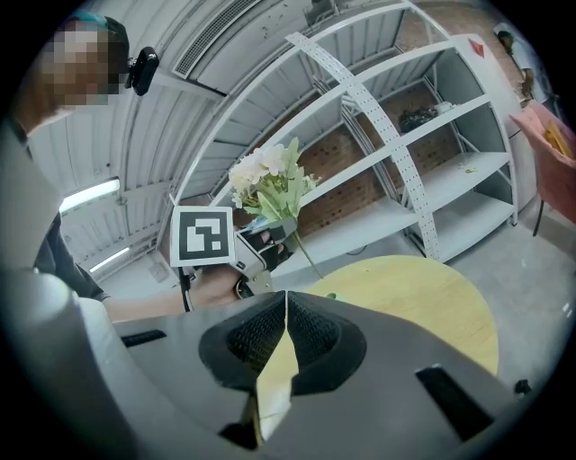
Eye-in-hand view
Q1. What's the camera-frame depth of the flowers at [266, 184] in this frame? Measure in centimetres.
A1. 21.5 cm.

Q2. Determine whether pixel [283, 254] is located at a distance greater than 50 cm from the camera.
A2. Yep.

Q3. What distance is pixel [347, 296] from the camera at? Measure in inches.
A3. 15.3 in.

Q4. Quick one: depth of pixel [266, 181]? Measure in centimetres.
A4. 21.3 cm.

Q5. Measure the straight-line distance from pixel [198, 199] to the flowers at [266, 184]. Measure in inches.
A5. 98.4 in.

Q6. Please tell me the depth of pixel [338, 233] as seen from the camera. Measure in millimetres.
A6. 1167 mm.

